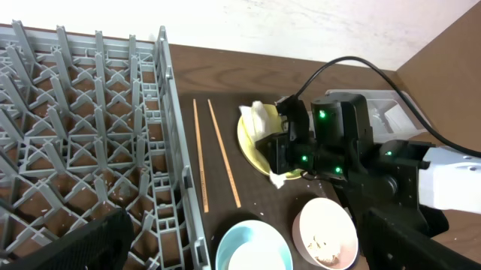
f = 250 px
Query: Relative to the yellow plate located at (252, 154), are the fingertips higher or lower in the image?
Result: lower
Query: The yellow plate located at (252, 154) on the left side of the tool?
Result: no
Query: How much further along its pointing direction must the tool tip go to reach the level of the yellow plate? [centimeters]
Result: 35 centimeters
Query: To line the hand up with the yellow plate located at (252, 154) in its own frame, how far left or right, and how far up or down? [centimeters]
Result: 2 centimeters right, then 18 centimeters down
